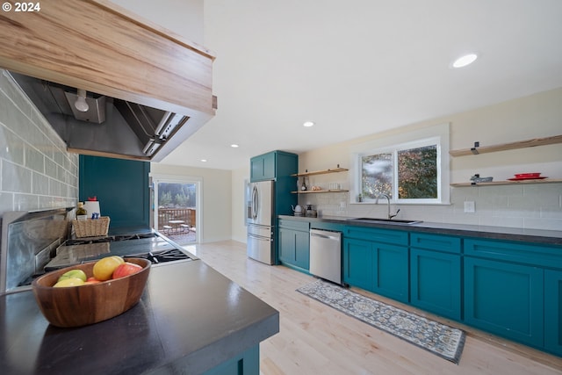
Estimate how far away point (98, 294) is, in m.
0.50
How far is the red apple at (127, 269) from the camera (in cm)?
62.2
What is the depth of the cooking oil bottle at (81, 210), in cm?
183.3
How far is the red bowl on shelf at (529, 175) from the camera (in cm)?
196.0
